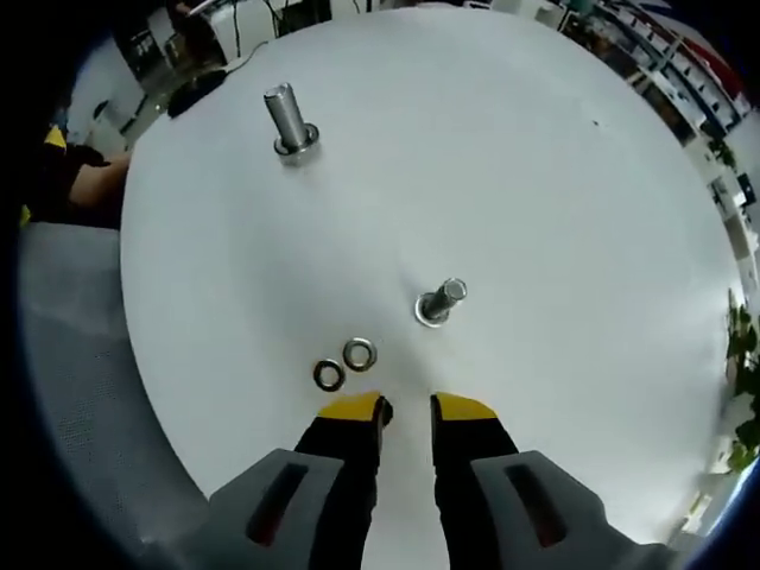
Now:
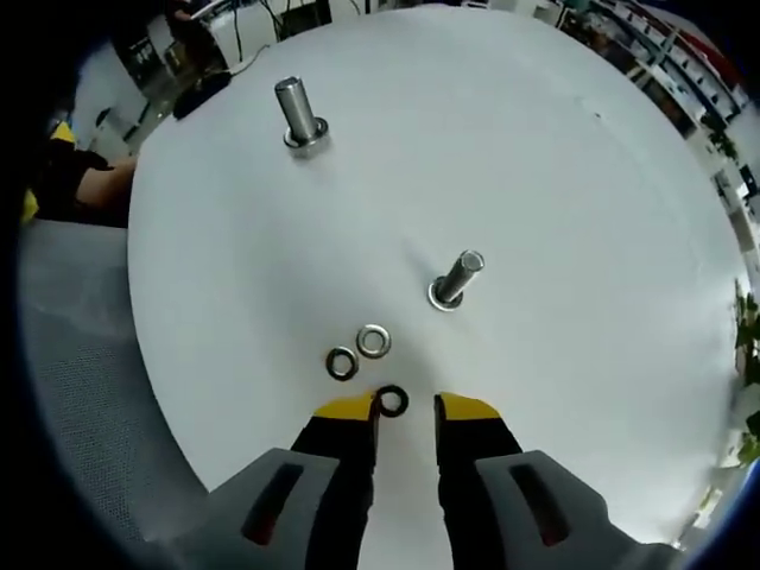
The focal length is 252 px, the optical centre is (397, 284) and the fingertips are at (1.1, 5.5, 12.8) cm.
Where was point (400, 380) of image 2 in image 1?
[386, 390]
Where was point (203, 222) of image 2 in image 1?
[195, 227]
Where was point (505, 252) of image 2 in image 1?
[494, 266]
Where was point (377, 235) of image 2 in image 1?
[365, 249]
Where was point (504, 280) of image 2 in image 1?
[492, 295]
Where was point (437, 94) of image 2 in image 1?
[433, 99]
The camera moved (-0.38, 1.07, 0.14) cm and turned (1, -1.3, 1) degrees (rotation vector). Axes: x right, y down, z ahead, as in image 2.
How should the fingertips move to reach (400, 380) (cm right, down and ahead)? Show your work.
Same point in image 1: (386, 390)
Lens distortion: too large to triangulate
Depth ≈ 12.9 cm
Right of the camera ≈ 0.2 cm
Down from the camera ≈ 5.2 cm
From the fingertips = (right, down, depth) - fingertips = (0.2, 5.2, 12.9) - (1.1, 5.5, 12.8) = (-0.9, -0.3, 0.1) cm
Between the fingers? yes
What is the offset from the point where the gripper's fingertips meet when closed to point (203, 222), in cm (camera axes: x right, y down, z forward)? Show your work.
Same point in image 1: (195, 227)
Lens distortion: too large to triangulate
Depth ≈ 15.7 cm
Right of the camera ≈ -16.0 cm
Down from the camera ≈ -5.1 cm
From the fingertips = (right, down, depth) - fingertips = (-16.0, -5.1, 15.7) - (1.1, 5.5, 12.8) = (-17.1, -10.6, 2.9) cm
Between the fingers? no
